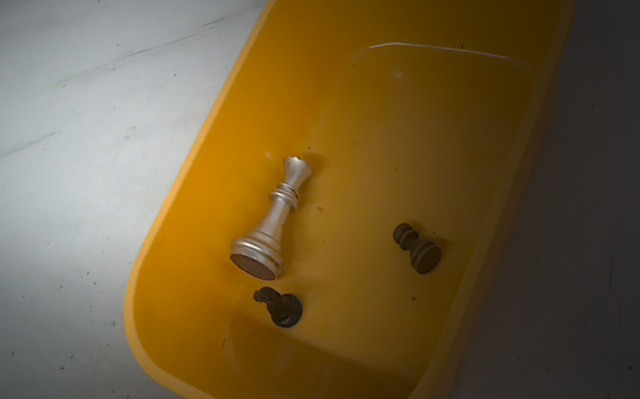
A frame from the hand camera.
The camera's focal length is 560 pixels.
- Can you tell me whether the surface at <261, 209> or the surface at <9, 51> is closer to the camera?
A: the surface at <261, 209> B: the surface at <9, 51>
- A
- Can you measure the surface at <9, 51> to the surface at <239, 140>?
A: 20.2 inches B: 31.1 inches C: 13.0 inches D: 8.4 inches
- C
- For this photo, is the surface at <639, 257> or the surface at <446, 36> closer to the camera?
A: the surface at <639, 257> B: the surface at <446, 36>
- A
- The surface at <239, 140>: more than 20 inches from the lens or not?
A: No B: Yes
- A
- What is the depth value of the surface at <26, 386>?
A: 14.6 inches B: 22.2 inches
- A
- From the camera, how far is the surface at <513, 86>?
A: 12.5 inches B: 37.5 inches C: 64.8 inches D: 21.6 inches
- A
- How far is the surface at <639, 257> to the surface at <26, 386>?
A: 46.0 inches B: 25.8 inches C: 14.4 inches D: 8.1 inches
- C
